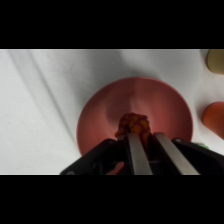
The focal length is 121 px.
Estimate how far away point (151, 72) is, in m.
0.218
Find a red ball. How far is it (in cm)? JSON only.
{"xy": [133, 123], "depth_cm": 13.4}
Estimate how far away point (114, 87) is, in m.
0.179
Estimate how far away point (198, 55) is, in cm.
21.3
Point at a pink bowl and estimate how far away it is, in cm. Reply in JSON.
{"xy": [100, 120], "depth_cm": 23.0}
